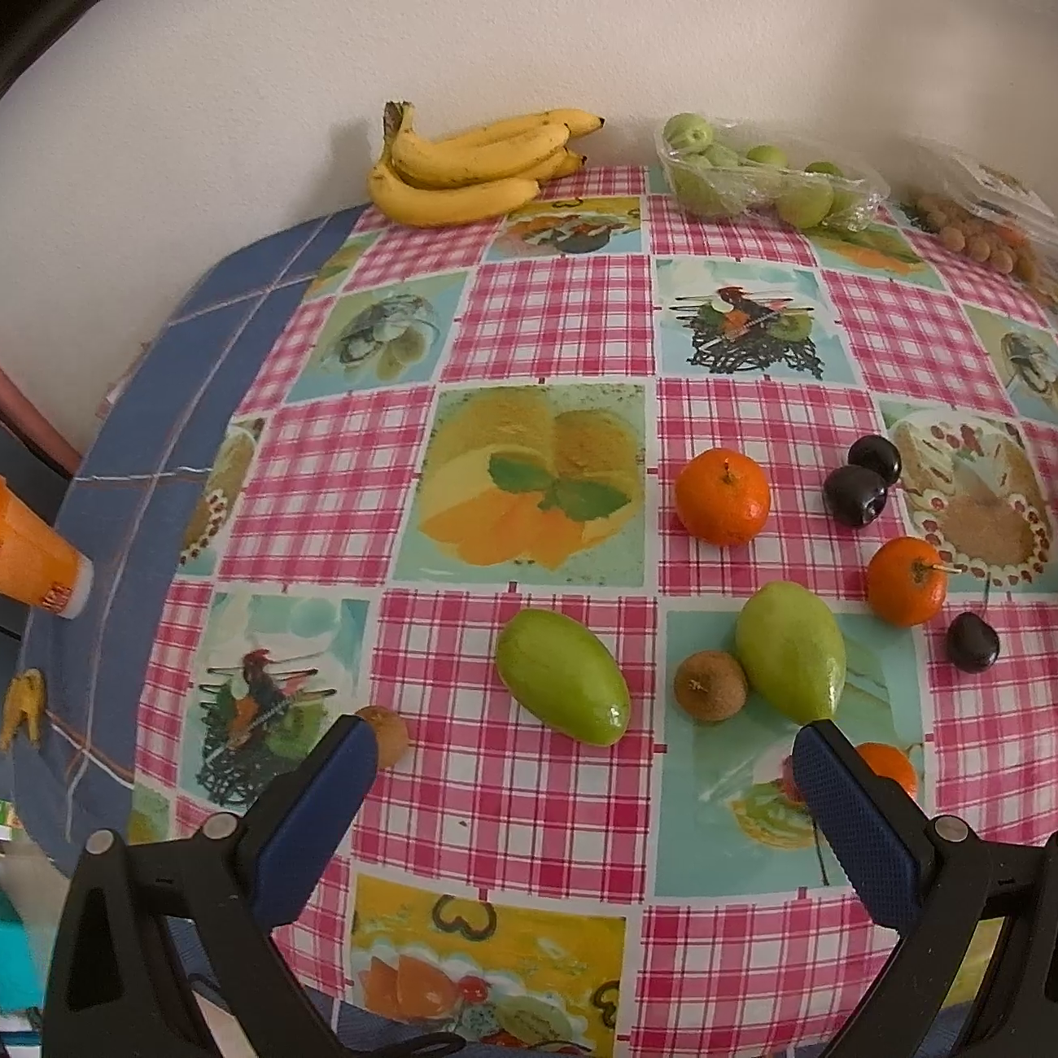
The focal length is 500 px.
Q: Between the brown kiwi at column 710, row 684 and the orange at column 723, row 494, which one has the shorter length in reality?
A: The brown kiwi
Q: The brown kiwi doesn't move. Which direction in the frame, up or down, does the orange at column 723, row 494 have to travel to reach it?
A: Down
